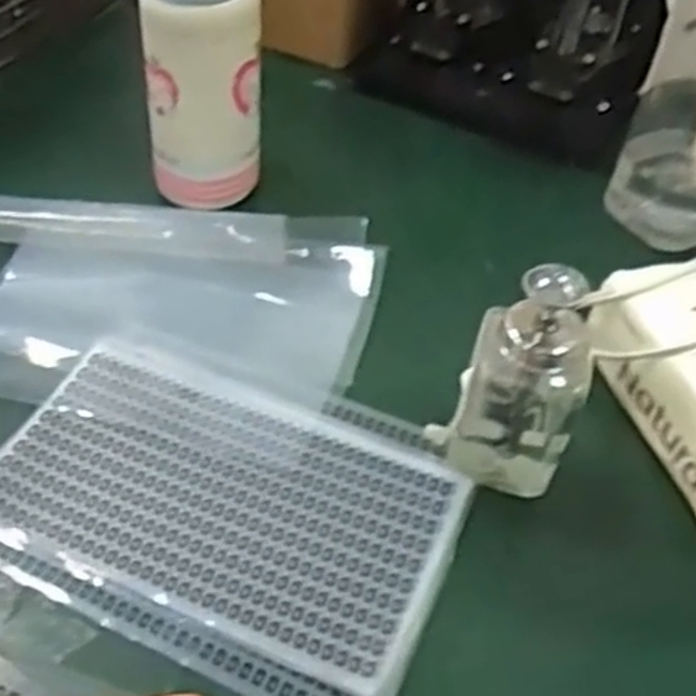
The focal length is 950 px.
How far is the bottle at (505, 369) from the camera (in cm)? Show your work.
Opposite edges: (583, 274), (476, 482)
Physical size: about 11.4 cm
Size in the image = sqrt((583 - 476)^2 + (482 - 274)^2) = 234 px
Depth = focal length * physical size / size in the image = 950 * 11.4 / 234 = 46.3 cm
